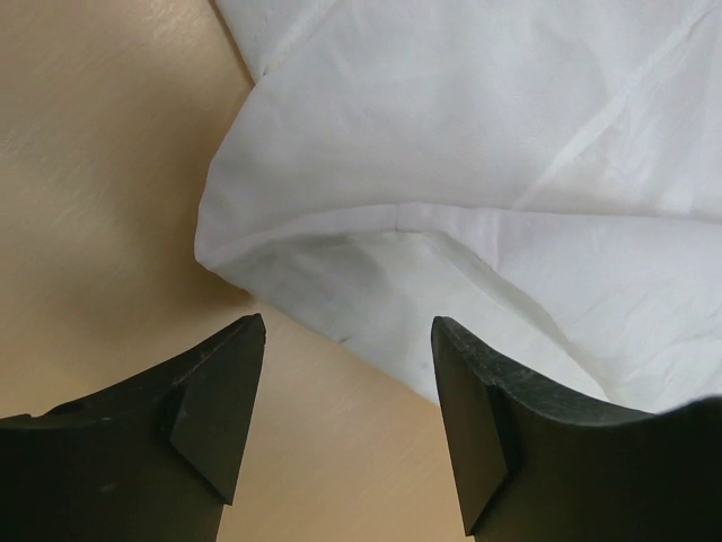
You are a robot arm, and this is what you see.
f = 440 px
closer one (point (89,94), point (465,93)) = Point (89,94)
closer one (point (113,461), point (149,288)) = Point (113,461)
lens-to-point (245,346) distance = 5.1in
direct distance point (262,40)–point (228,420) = 4.2in
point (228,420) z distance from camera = 4.5in
